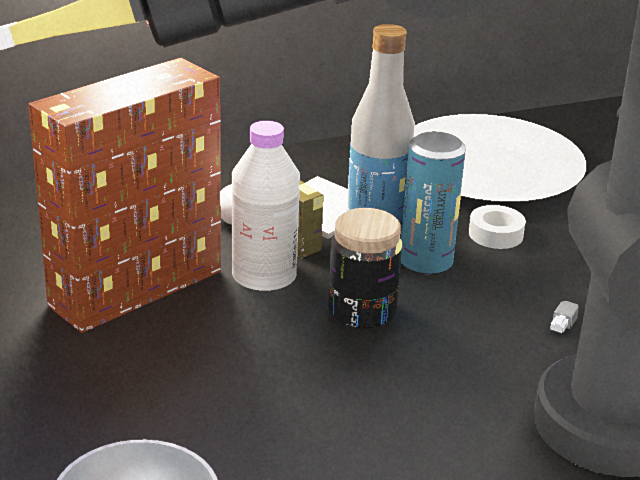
Comparing the surface at (471, 189) and the plug at (564, 316), the more distant object is the surface at (471, 189).
Going straight from the jar at (365, 268) to the can at (432, 202) covers 116 mm.
The estimated depth of the can at (432, 202) from the camera is 1129 mm.
From where the picture was taken, the jar at (365, 268) is about 1055 mm away.
Of the surface at (488, 235) and the surface at (424, 85), the one in front from the camera's view is the surface at (488, 235).
Seen from the camera, the surface at (404, 223) lies at a depth of 1163 mm.
In camera coordinates, the surface at (190, 268) has a depth of 1134 mm.
The distance from the camera to the surface at (335, 248) is 1065 mm.
